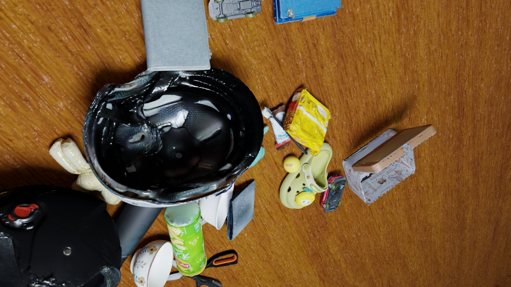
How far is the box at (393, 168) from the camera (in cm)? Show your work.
Opposite edges: (349, 188), (434, 127)
True size parallel to the image plane ≈ 26.6 cm
Size in the image = √((434 - 349)² + (188 - 127)²) = 105 px
Focal length ≈ 370 px
Depth = focal length × true size / size in the image = 370 × 26.6 / 105 = 93.7 cm
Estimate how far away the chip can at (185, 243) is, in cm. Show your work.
Opposite edges: (180, 205), (194, 275)
True size parallel to the image plane ≈ 15.4 cm
Size in the image = √((194 - 180)² + (275 - 205)²) = 71 px
Depth = focal length × true size / size in the image = 370 × 15.4 / 71 = 80.3 cm
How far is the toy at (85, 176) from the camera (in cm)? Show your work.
Opposite edges: (59, 138), (111, 204)
True size parallel to the image plane ≈ 14.8 cm
Size in the image = √((111 - 59)² + (204 - 138)²) = 84 px
Depth = focal length × true size / size in the image = 370 × 14.8 / 84 = 65.2 cm
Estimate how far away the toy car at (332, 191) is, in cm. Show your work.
Opposite edges: (338, 174), (327, 212)
True size parallel to the image plane ≈ 10.7 cm
Size in the image = √((338 - 327)² + (212 - 174)²) = 40 px
Depth = focal length × true size / size in the image = 370 × 10.7 / 40 = 99.0 cm
